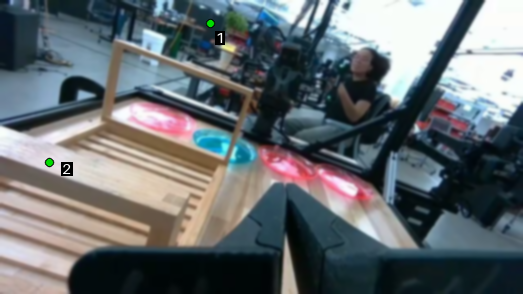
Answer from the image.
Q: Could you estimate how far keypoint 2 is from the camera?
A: 18.7 centimetres
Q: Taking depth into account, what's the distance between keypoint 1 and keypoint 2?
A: 505.4 centimetres
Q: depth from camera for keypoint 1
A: 465.8 centimetres
